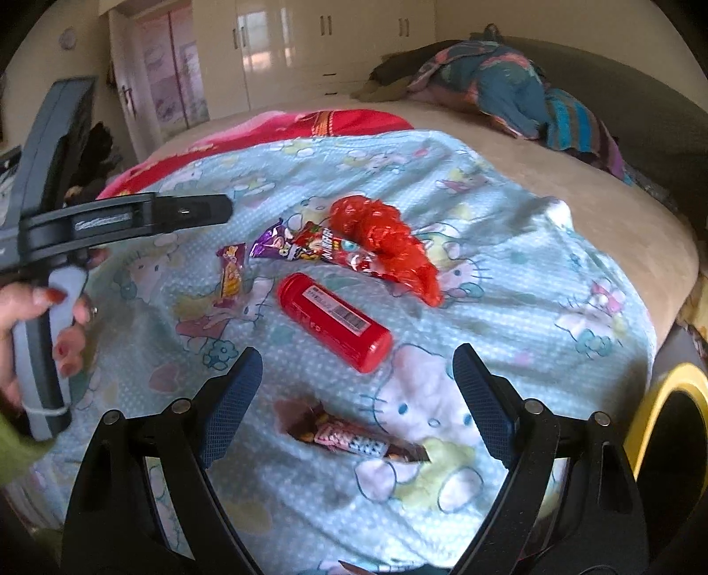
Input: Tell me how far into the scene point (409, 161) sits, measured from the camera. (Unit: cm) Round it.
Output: 44 centimeters
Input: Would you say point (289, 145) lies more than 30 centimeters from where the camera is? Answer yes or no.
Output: Yes
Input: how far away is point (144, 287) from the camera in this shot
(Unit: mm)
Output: 248 millimeters
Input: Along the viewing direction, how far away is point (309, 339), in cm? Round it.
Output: 19 centimeters
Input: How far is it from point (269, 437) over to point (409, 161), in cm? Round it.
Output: 46 centimeters
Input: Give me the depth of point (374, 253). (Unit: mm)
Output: 246 millimeters
